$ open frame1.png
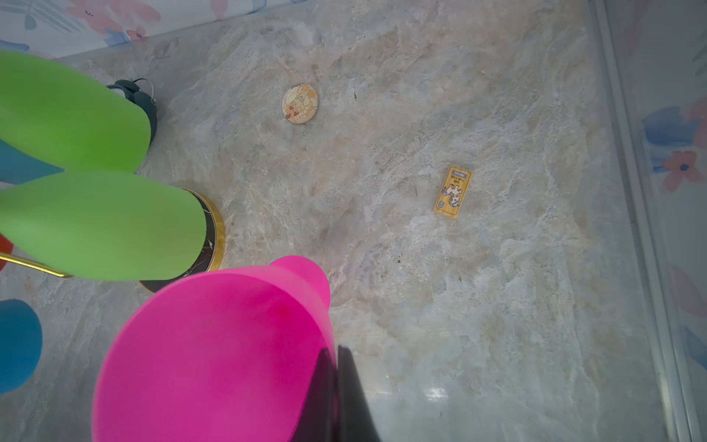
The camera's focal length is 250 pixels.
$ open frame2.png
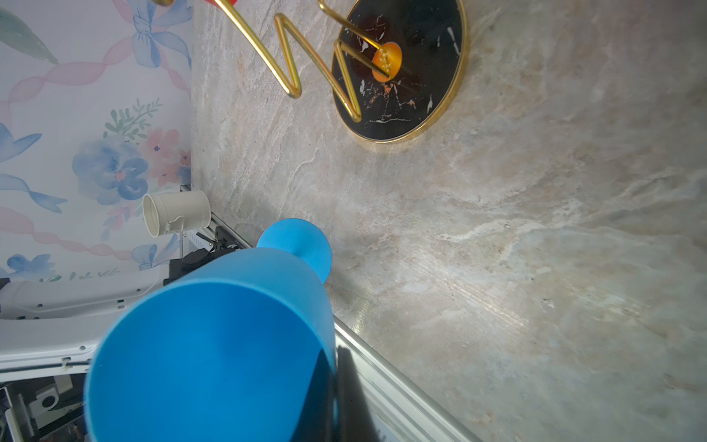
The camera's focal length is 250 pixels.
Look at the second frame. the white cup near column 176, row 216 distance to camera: 55.1 cm
